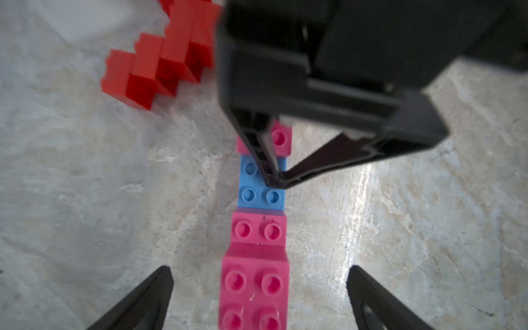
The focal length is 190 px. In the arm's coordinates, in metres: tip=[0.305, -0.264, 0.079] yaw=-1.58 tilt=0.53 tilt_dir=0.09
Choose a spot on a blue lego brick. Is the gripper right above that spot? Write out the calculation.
Blue lego brick: at (257, 196)
Going straight down, the gripper lands at: (260, 272)
Error right in the picture ≈ -0.003 m
Error up in the picture ≈ 0.035 m
Picture right, in the arm's axes = (cos(yaw), sin(yaw)) = (cos(-1.58), sin(-1.58)) = (-0.009, -1.000)
Picture up, in the arm's axes = (-sin(yaw), cos(yaw)) = (1.000, -0.009)
Move = error right · picture right + error up · picture up = -0.003 · (-0.009, -1.000) + 0.035 · (1.000, -0.009) = (0.035, 0.003) m
Goal = tip + move = (0.305, -0.264) + (0.035, 0.003) = (0.340, -0.261) m
Distance to move = √(0.035² + 0.003²) = 0.035 m
Lined up (within 0.02 m)? 0.035 ≥ 0.02, so no
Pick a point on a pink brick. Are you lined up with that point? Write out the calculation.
Pink brick: at (255, 266)
Going straight down, the gripper lands at: (260, 272)
Error right in the picture ≈ -0.001 m
Error up in the picture ≈ 0.007 m
Picture right, in the arm's axes = (cos(yaw), sin(yaw)) = (cos(-1.58), sin(-1.58)) = (-0.009, -1.000)
Picture up, in the arm's axes = (-sin(yaw), cos(yaw)) = (1.000, -0.009)
Move = error right · picture right + error up · picture up = -0.001 · (-0.009, -1.000) + 0.007 · (1.000, -0.009) = (0.007, 0.001) m
Goal = tip + move = (0.305, -0.264) + (0.007, 0.001) = (0.312, -0.263) m
Distance to move = √(0.007² + 0.001²) = 0.007 m
Lined up (within 0.02 m)? 0.007 < 0.02, so yes
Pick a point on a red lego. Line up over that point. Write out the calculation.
Red lego: at (121, 85)
Going straight down, the gripper lands at: (260, 272)
Error right in the picture ≈ -0.104 m
Error up in the picture ≈ 0.112 m
Picture right, in the arm's axes = (cos(yaw), sin(yaw)) = (cos(-1.58), sin(-1.58)) = (-0.009, -1.000)
Picture up, in the arm's axes = (-sin(yaw), cos(yaw)) = (1.000, -0.009)
Move = error right · picture right + error up · picture up = -0.104 · (-0.009, -1.000) + 0.112 · (1.000, -0.009) = (0.113, 0.103) m
Goal = tip + move = (0.305, -0.264) + (0.113, 0.103) = (0.418, -0.161) m
Distance to move = √(0.113² + 0.103²) = 0.153 m
Lined up before moving (within 0.02 m)? 0.153 ≥ 0.02, so no
